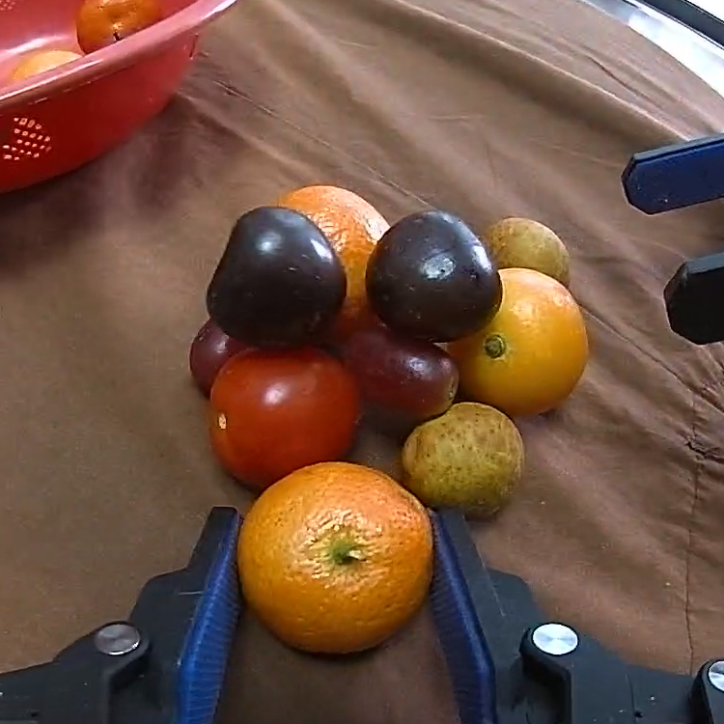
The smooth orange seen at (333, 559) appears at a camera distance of 3.9 inches.
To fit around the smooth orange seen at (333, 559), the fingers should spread 1.4 inches.
